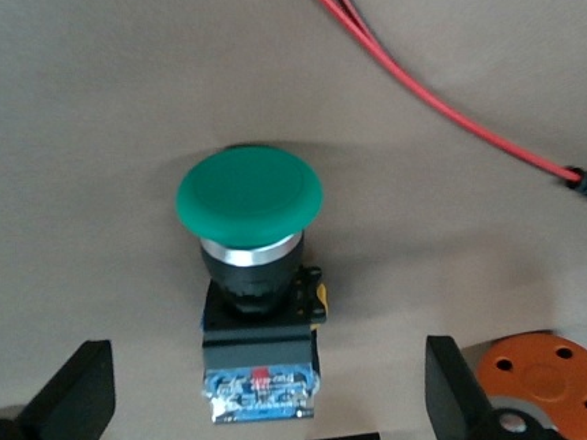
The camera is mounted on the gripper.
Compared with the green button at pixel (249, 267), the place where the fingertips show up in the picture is lower.
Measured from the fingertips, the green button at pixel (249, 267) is 0.04 m away.
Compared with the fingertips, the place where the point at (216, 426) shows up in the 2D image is lower.
